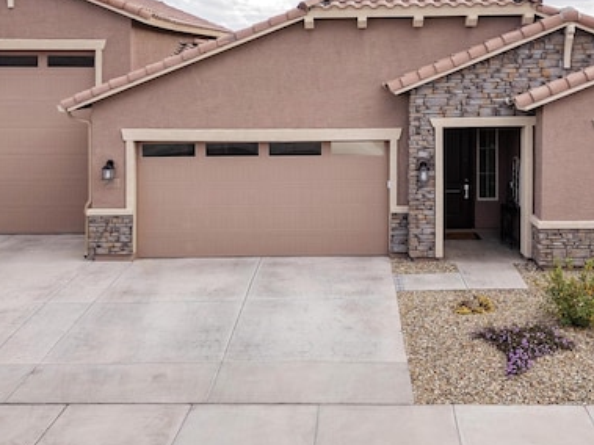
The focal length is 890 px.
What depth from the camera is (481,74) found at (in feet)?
46.9

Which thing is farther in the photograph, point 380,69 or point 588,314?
point 380,69

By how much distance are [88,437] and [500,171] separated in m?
11.0

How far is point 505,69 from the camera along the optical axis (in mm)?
14274

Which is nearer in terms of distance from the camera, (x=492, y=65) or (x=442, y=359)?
(x=442, y=359)

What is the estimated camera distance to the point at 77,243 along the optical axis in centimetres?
1662

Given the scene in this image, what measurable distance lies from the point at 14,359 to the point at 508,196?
381 inches

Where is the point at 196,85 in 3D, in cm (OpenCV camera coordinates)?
(-169, -232, 1508)

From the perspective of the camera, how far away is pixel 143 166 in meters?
15.3

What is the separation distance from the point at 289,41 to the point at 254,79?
2.83ft

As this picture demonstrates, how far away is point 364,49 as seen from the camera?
594 inches

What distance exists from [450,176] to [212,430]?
10151mm

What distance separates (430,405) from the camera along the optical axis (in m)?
8.52

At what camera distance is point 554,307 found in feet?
37.1

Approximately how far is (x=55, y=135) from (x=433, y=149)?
7443 millimetres

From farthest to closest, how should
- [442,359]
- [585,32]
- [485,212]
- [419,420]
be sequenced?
[485,212] → [585,32] → [442,359] → [419,420]

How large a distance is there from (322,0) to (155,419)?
28.6 feet

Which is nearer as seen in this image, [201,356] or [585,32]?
[201,356]

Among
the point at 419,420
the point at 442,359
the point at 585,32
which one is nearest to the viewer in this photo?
the point at 419,420

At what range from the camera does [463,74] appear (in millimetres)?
14328

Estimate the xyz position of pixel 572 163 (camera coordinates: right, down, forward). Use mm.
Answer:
(4307, -917, 13744)

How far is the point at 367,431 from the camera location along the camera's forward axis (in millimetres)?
7965

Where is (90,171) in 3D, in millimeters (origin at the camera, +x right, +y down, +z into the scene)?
(-3476, -861, 15156)
